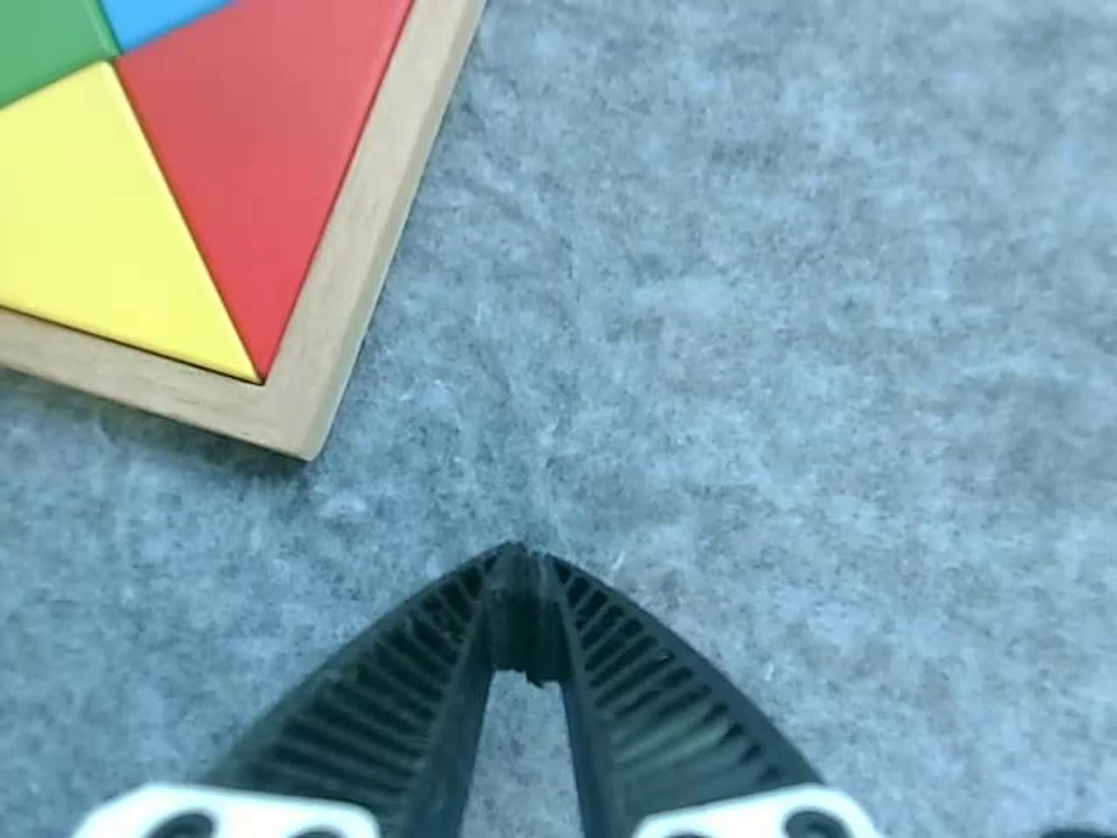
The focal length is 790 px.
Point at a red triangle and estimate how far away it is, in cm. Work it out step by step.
Pixel: (253, 96)
Endpoints: (137, 110), (337, 187)
Apparent size = sqrt((337 - 137)^2 + (187 - 110)^2) = 214 px
Actual size ≈ 3.9 cm
Depth = focal length * actual size / apparent size = 790 * 3.9 / 214 = 14.4 cm
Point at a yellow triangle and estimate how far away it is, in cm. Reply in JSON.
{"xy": [98, 252], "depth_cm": 13.6}
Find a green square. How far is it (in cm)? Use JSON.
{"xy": [53, 39], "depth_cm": 14.3}
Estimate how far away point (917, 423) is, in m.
0.138
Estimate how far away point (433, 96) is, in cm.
14.2
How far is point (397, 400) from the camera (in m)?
0.140
